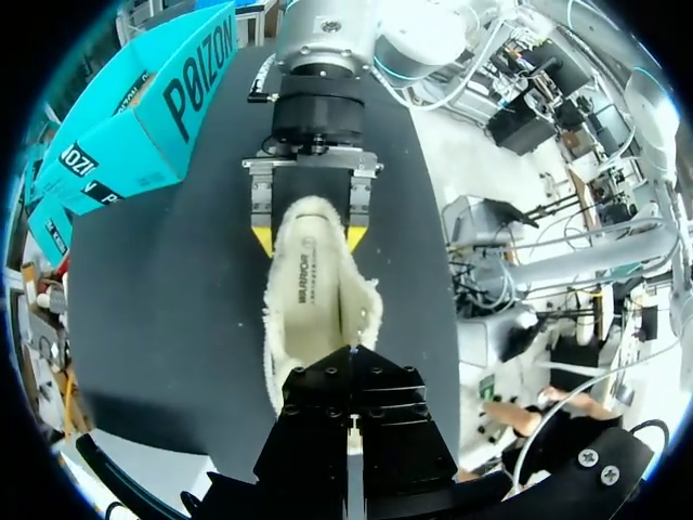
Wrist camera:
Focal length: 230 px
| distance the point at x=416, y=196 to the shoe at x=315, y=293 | 0.213 m |
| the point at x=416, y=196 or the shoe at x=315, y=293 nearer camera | the shoe at x=315, y=293 |
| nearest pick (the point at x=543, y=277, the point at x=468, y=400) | the point at x=543, y=277 |
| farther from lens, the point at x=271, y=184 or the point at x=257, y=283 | the point at x=257, y=283 |
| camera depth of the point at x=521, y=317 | 0.878 m |
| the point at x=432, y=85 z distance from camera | 1.399 m |
